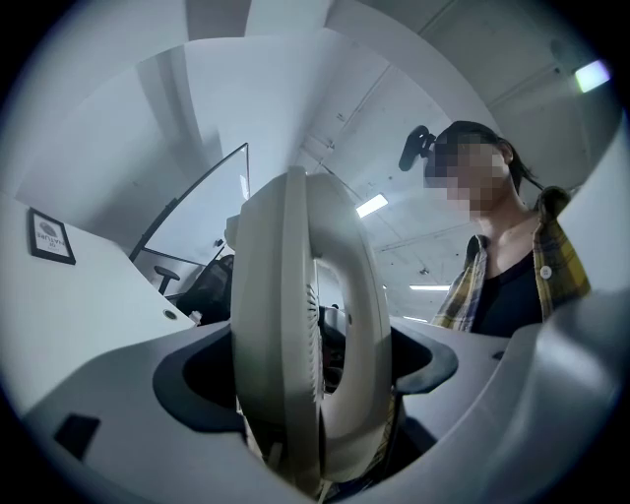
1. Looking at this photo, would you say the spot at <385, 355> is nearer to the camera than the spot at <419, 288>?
Yes.
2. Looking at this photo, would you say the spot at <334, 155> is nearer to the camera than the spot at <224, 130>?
No.
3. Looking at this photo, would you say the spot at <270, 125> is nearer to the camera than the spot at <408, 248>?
Yes.
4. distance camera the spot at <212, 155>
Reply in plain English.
Around 0.762 metres.
